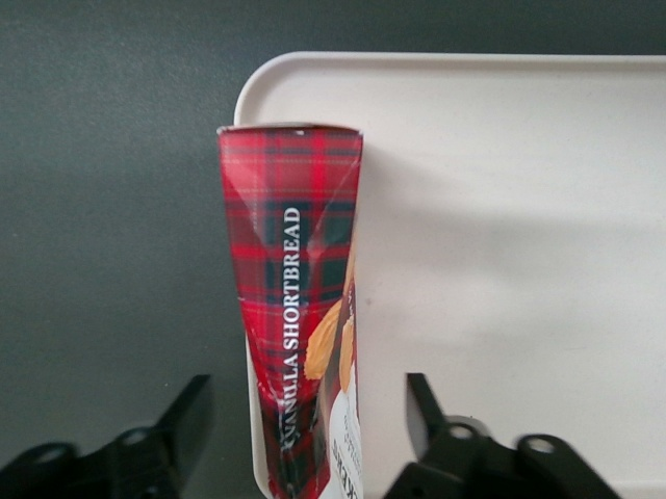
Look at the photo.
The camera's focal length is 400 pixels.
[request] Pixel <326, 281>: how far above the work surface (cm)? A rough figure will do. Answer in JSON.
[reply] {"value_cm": 11}
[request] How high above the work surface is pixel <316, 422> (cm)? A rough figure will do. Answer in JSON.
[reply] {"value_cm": 11}
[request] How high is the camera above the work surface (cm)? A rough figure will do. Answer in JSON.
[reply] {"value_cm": 22}
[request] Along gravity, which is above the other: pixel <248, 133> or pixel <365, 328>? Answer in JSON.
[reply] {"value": "pixel <248, 133>"}
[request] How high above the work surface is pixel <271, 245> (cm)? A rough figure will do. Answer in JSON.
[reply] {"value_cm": 11}
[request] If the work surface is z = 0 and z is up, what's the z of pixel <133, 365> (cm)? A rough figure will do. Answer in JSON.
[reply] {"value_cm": 0}
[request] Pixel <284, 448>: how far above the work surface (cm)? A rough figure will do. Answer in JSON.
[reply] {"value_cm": 11}
